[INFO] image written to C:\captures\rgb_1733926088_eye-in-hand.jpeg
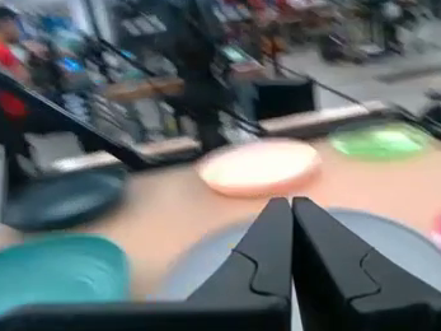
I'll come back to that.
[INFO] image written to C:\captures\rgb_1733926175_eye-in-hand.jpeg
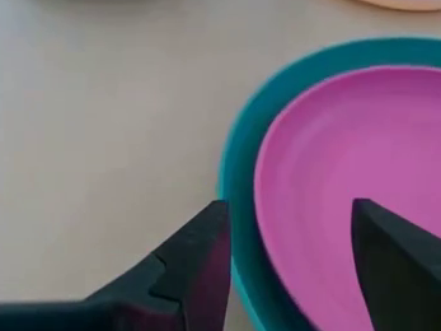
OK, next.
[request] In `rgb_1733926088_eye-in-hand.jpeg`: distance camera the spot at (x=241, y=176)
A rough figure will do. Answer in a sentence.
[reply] In camera coordinates, the spot at (x=241, y=176) has a depth of 65 cm.
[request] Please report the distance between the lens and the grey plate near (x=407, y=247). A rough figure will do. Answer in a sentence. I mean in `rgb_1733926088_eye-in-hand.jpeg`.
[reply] The scene depth at the grey plate near (x=407, y=247) is 38 cm.
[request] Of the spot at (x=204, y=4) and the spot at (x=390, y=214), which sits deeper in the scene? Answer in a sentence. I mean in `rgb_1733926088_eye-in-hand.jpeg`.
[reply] Comparing how far the spot at (x=204, y=4) and the spot at (x=390, y=214) are from the camera, the farther is the spot at (x=204, y=4).
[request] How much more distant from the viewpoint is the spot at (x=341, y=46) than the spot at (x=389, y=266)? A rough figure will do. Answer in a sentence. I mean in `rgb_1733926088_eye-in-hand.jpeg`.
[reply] With the spot at (x=389, y=266) set to zero depth, the spot at (x=341, y=46) sits at 443 cm.
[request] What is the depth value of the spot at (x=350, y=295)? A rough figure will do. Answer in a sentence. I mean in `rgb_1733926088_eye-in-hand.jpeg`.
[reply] Along the camera's viewing axis, the spot at (x=350, y=295) is 6 cm out.
